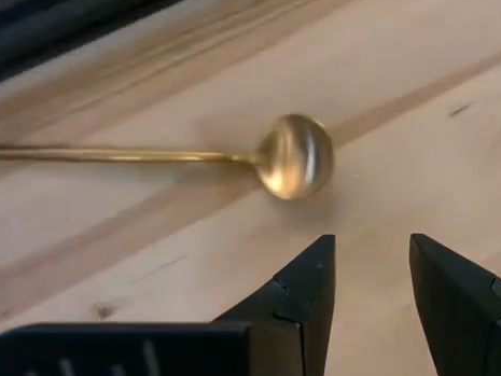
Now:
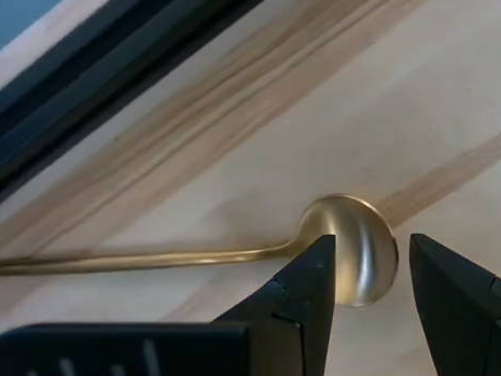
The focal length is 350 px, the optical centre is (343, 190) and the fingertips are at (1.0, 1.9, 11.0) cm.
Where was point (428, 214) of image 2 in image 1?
[362, 141]
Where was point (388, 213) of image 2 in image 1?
[333, 136]
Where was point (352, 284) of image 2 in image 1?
[299, 181]
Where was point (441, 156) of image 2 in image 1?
[373, 100]
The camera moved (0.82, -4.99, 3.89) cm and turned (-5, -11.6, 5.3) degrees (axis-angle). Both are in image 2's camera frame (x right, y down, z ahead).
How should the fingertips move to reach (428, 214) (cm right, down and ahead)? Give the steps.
Same point in image 1: (362, 141)
Lens distortion: small
Corrected for the turn = (362, 141) rotated by (5, 11.6, -5.3) degrees = (429, 102)
Disparity in y = 102 - 214 = -112 px
Pixels from centre = 102 - 190 = -88 px
Depth = (focal length * move down - pixels from centre * move ahead) / disparity = (350 * (-4.99) - (-88) * 3.89) / (-112) = (-1746.5 - (-342.32)) / (-112) = -1404.18 / (-112) = 12.5 cm
Right of the camera = (x - centre x) * depth / focal length = (428 - 343) * 12.5 / 350 = 3.0 cm
Down from the camera = (y - centre y) * depth / focal length = (214 - 190) * 12.5 / 350 = 0.9 cm
From the fingertips = (right, down, depth) - fingertips = (3.0, 0.9, 12.5) - (1.0, 1.9, 11.0) = (2.0, -1.0, 1.5) cm
Between the fingers? no
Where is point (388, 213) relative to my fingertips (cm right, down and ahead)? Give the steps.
Same point in image 1: (333, 136)
Lens distortion: small
Corrected for the turn = (333, 136) rotated by (5, 11.6, -5.3) degrees = (398, 101)
Disparity in y = 101 - 213 = -112 px
Pixels from centre = 101 - 190 = -89 px
Depth = (focal length * move down - pixels from centre * move ahead) / disparity = (350 * (-4.99) - (-89) * 3.89) / (-112) = (-1746.5 - (-346.21)) / (-112) = -1400.29 / (-112) = 12.5 cm
Right of the camera = (x - centre x) * depth / focal length = (388 - 343) * 12.5 / 350 = 1.6 cm
Down from the camera = (y - centre y) * depth / focal length = (213 - 190) * 12.5 / 350 = 0.8 cm
From the fingertips = (right, down, depth) - fingertips = (1.6, 0.8, 12.5) - (1.0, 1.9, 11.0) = (0.6, -1.1, 1.5) cm
Between the fingers? no
